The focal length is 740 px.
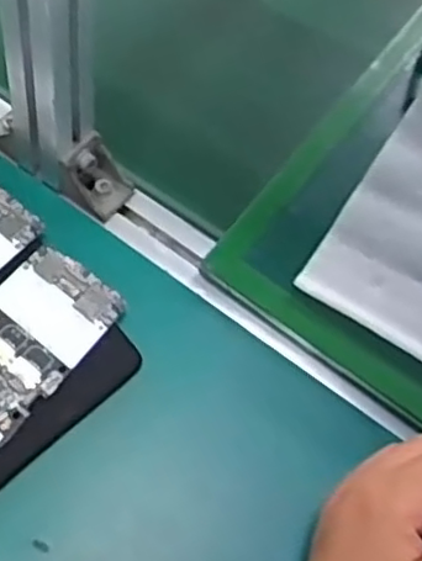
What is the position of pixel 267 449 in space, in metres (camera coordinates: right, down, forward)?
(0.029, 0.092, 0.455)

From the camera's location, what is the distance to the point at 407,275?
49.4 centimetres

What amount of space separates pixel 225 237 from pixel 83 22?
0.175m

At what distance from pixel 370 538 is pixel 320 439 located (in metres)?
0.096

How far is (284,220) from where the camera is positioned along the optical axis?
19.62 inches

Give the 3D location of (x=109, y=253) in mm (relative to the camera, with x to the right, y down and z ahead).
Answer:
(-68, -19, 490)

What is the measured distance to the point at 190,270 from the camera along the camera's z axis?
491mm

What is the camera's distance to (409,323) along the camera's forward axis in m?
0.464

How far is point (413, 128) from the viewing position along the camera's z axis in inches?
21.31

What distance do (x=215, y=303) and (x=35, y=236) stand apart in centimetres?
12.3

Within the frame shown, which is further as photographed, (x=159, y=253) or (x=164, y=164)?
(x=164, y=164)

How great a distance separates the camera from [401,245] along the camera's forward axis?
50.3cm

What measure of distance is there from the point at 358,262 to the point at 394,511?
0.165 metres

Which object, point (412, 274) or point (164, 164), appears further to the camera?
point (164, 164)

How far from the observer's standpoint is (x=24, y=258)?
46.1 cm

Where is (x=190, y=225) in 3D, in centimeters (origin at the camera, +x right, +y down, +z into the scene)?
(-1.5, -4.0, 51.6)

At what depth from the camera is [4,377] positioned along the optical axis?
42.5 centimetres

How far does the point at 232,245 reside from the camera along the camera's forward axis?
1.615 ft

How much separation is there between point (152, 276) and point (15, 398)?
11.9cm

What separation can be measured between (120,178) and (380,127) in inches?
7.48
